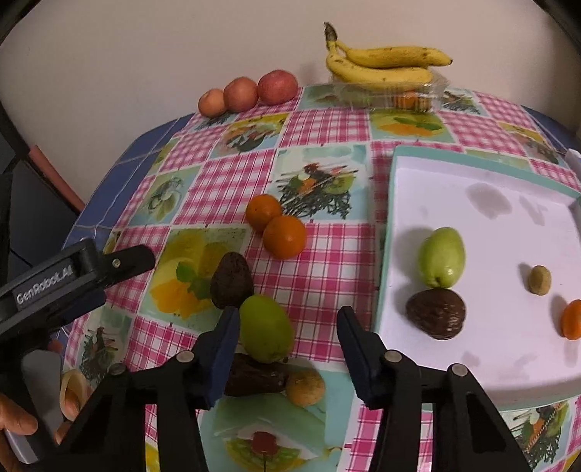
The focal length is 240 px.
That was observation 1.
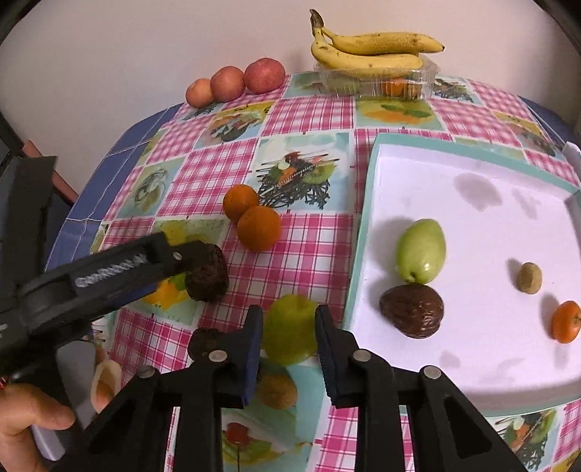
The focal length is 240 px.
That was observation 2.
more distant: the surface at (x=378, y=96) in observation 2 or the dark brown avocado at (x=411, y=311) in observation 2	surface at (x=378, y=96) in observation 2
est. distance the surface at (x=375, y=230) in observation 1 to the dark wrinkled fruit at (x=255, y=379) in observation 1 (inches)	6
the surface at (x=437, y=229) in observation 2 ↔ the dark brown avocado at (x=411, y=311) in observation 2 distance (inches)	2
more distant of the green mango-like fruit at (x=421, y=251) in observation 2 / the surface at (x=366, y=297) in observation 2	surface at (x=366, y=297) in observation 2
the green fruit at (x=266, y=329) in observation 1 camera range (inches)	6
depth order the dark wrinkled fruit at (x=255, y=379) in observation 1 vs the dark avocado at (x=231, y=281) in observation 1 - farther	dark avocado
